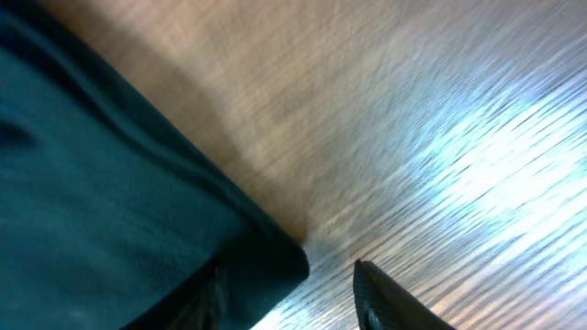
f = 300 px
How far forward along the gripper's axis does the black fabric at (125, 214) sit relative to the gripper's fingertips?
0.006 meters.
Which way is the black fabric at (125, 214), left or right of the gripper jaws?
Left.
